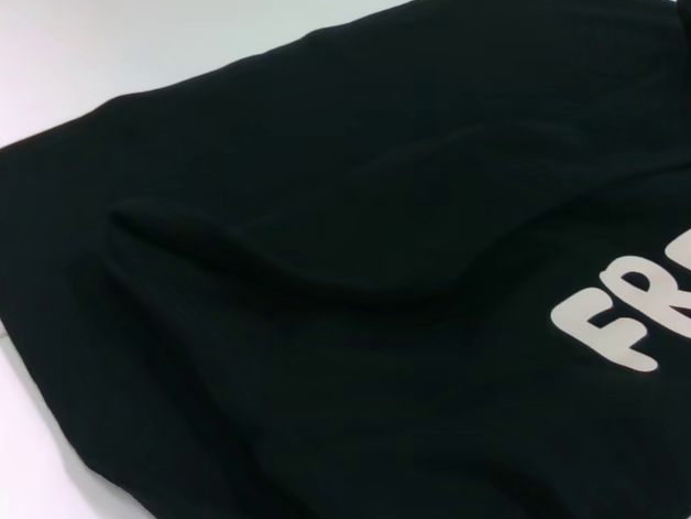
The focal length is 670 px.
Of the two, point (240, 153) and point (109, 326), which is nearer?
point (109, 326)

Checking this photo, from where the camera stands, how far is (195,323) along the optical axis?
299 mm

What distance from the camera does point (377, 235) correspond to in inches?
13.55

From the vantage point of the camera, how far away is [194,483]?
0.246m

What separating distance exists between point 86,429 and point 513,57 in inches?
14.65

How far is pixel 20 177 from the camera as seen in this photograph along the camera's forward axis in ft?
1.279

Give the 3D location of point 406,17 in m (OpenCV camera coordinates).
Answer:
(0.048, -0.191, 0.535)

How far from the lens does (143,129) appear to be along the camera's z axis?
42.4 centimetres

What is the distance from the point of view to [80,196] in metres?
0.376

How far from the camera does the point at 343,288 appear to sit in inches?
12.30

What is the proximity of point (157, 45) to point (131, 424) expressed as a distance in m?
0.342

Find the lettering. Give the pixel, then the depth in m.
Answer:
(624, 326), 0.304 m

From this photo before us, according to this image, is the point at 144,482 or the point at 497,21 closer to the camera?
the point at 144,482

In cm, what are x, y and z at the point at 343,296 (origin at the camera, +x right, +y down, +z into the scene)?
(-0.1, 1.8, 31.3)

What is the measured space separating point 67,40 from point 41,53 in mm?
25

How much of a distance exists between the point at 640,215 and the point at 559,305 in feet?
0.273

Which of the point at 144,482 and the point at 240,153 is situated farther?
the point at 240,153

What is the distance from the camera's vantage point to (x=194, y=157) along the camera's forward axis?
40.5 cm
